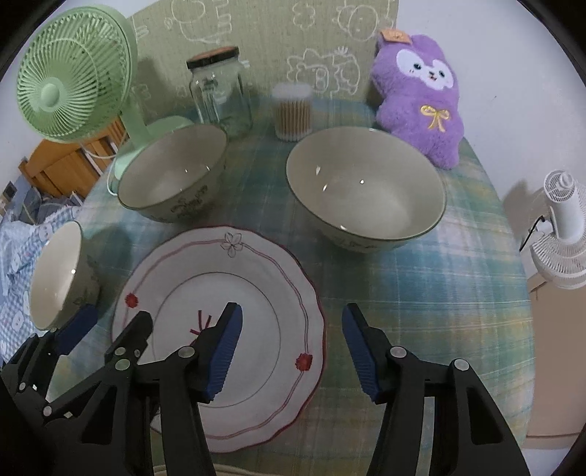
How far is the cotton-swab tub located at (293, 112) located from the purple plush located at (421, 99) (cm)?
16.7 centimeters
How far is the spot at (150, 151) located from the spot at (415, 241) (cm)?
30.7 centimeters
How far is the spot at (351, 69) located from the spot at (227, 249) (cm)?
35.3 centimeters
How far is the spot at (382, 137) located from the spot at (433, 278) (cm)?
13.9 centimeters
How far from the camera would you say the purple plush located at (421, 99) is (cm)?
19.8 centimeters
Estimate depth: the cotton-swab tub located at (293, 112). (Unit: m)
0.248 meters
